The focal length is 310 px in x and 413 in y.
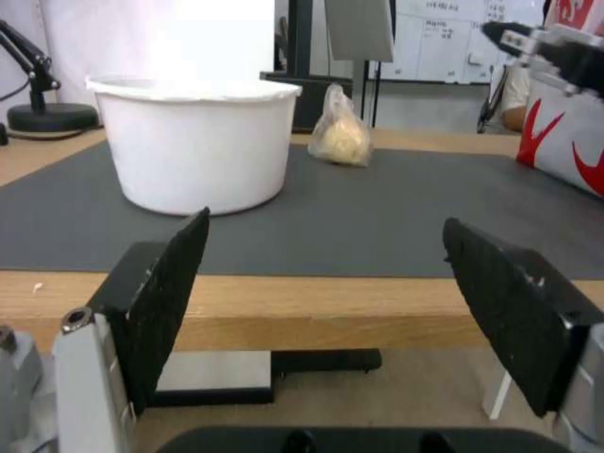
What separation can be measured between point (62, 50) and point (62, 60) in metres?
0.017

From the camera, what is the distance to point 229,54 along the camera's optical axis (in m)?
0.776

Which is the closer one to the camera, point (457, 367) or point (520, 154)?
point (520, 154)

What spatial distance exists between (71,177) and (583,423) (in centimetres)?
48.7

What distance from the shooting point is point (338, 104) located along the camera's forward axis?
492 millimetres

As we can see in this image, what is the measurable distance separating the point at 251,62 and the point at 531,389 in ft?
2.641

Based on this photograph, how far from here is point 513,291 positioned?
9.0cm

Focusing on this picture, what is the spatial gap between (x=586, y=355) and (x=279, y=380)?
119.8cm

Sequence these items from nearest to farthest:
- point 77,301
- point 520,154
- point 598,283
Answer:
point 77,301
point 598,283
point 520,154

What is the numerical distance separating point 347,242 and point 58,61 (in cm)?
84.5

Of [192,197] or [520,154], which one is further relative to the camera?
[520,154]

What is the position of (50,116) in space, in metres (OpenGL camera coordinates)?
(-0.476, 0.156, -0.582)

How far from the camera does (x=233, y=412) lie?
1.069m

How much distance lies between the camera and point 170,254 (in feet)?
0.326

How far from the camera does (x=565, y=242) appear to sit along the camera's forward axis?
32.2 centimetres

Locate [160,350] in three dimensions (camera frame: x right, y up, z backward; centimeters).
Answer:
(-4.3, -2.9, -9.3)

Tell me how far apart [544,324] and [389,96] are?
10.481 feet

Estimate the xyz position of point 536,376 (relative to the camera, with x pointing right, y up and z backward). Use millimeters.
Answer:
(65, -31, -83)

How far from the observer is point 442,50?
2.748 m

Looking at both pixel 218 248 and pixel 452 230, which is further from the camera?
pixel 218 248

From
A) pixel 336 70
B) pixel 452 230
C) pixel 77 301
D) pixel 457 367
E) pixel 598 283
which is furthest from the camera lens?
pixel 336 70

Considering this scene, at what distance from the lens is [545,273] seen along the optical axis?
0.088 metres

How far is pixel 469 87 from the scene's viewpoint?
3.028m
